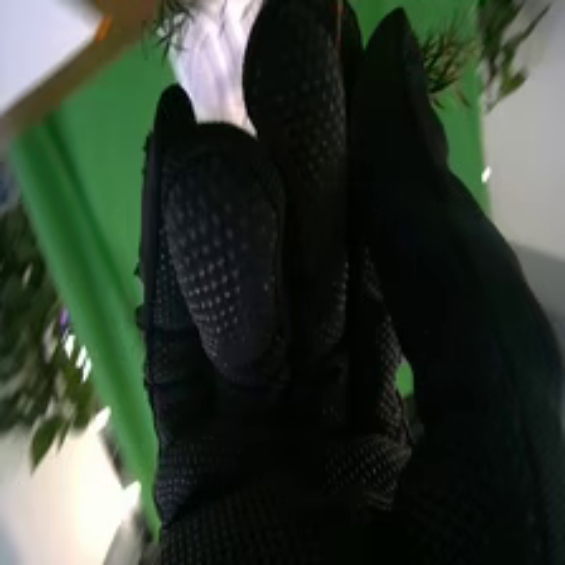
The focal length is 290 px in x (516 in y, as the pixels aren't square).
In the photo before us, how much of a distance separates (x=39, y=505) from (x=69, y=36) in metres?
2.466

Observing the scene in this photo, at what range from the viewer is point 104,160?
1180mm

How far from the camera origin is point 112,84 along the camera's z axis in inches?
44.23

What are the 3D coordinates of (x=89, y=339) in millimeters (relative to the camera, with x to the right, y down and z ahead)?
(-846, 143, 1222)

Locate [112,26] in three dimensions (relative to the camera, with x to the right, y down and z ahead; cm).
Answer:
(-17.9, -14.7, 29.1)

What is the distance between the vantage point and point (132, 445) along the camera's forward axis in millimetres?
1314

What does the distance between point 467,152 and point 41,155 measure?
67.92 inches

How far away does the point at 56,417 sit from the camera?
6.005ft

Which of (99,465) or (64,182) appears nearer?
(64,182)

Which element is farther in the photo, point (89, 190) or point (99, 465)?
point (99, 465)

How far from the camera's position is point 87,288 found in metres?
1.228

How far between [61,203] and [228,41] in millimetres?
942

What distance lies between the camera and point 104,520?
2.193 m

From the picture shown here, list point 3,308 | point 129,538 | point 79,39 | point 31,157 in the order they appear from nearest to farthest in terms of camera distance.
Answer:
point 79,39, point 31,157, point 3,308, point 129,538

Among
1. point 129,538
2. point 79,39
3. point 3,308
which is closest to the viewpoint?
point 79,39

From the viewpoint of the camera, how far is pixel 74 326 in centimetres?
119.0

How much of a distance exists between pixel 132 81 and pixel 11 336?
55.89 inches

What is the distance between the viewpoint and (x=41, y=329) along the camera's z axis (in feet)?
5.874

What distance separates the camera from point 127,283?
127.3 cm

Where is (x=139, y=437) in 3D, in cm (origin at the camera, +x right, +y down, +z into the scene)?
(-68.4, 41.7, 133.4)

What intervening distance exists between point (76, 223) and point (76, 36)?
1.165 meters

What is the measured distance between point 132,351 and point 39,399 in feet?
3.495

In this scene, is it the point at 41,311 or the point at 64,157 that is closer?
the point at 64,157
